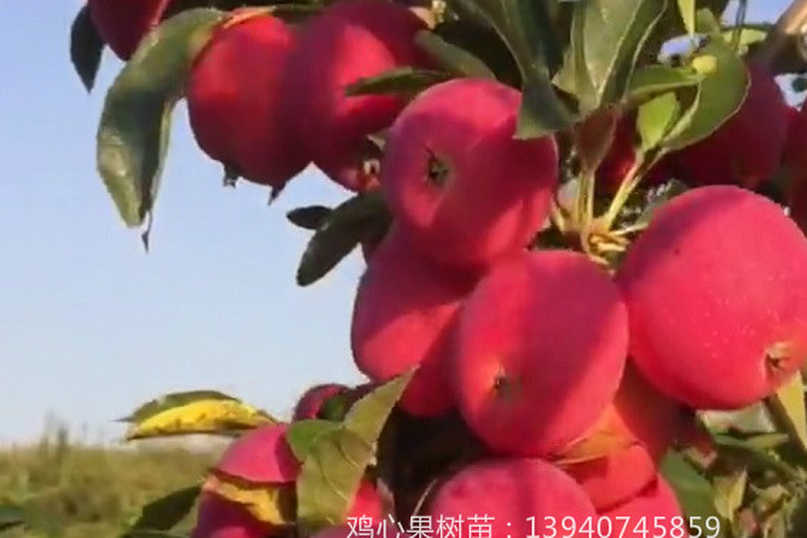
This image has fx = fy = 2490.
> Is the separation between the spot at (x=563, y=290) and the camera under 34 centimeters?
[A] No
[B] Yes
A
